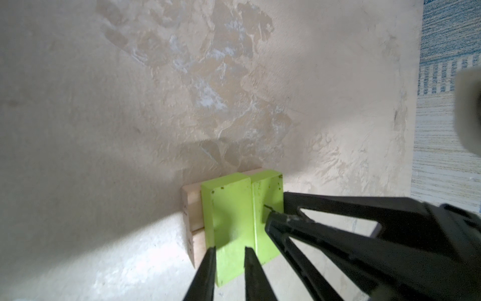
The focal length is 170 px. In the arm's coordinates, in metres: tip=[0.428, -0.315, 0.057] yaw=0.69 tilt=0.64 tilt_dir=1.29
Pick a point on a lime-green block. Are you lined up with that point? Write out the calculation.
Lime-green block: pixel (226, 192)
Going straight down, the gripper lands at: (221, 233)
Offset right in the picture ≈ 0.005 m
Offset up in the picture ≈ 0.023 m
Picture right, in the arm's axes = (cos(yaw), sin(yaw)) = (cos(0.69), sin(0.69)) = (0.771, 0.637)
Picture up, in the arm's axes = (-sin(yaw), cos(yaw)) = (-0.637, 0.771)
Move = offset right × picture right + offset up × picture up = 0.005 × (0.771, 0.637) + 0.023 × (-0.637, 0.771) = (-0.011, 0.021) m
Target = tip + move = (0.428, -0.315) + (-0.011, 0.021) = (0.417, -0.294) m
Distance to move = √((-0.011)² + 0.021²) = 0.024 m
Lined up (within 0.02 m)? 0.024 ≥ 0.02, so no
